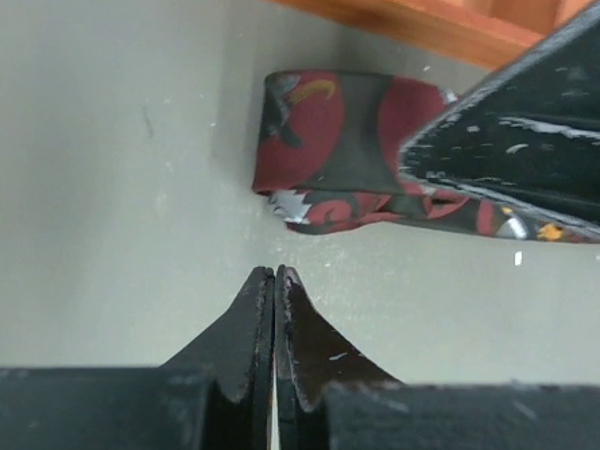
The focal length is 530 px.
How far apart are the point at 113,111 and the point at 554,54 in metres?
0.165

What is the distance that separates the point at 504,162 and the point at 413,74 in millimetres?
129

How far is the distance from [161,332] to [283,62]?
0.136 metres

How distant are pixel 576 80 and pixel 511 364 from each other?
23.0cm

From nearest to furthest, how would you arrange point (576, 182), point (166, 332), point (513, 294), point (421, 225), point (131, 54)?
point (576, 182) < point (131, 54) < point (166, 332) < point (421, 225) < point (513, 294)

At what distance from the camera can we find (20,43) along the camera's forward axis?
0.200m

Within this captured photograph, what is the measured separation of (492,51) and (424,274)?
0.116m

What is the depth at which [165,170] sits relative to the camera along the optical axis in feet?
0.749

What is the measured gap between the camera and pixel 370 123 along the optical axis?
192 mm

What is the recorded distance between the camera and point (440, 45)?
9.89 inches

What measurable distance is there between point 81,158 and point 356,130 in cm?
11.4

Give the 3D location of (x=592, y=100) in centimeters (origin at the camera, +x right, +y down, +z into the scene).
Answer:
(7.1, -3.0, 13.0)

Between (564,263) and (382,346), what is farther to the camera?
(564,263)

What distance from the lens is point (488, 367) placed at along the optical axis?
31.3 centimetres

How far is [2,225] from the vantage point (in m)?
0.208

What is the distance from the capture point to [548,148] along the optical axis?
0.140 meters

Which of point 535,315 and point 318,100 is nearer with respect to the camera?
point 318,100

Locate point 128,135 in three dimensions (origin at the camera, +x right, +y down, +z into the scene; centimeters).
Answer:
(-7.3, -3.8, 22.0)

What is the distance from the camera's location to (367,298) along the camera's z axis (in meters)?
0.276

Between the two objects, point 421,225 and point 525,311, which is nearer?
point 421,225

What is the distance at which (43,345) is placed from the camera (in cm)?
22.3

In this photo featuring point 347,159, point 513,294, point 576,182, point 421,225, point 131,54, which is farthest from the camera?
point 513,294

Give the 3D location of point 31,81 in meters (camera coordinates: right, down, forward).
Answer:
(-0.108, -0.058, 0.203)
